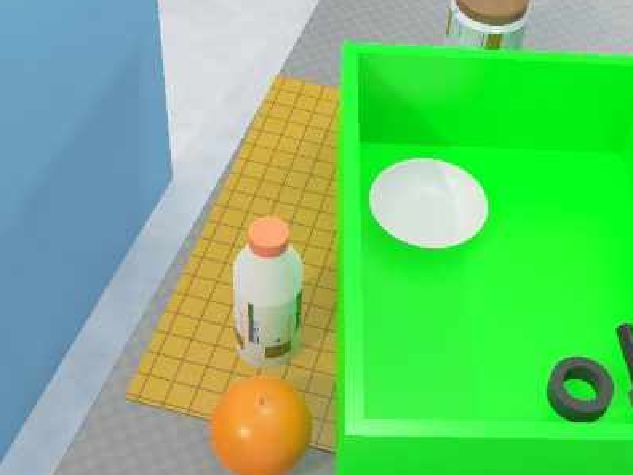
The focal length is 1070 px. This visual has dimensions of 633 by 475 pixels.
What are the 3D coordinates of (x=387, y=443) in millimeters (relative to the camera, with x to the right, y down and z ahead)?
(48, 138, 726)

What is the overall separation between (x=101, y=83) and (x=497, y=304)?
0.828m

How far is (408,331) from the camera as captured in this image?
91.3cm

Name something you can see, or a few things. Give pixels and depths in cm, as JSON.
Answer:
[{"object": "bottle", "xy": [267, 295], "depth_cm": 81.1}, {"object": "bowl", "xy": [429, 203], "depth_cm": 100.1}]

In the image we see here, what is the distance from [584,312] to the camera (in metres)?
0.932

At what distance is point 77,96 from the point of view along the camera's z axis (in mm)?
1493

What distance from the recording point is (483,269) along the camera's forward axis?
0.958 metres

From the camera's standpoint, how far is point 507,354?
90.2 cm

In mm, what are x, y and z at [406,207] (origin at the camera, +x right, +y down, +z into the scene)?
(85, -28, 997)

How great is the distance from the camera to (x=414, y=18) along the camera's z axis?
1190 millimetres

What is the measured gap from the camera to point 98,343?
68.85 inches

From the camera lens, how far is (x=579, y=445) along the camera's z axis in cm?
72.7
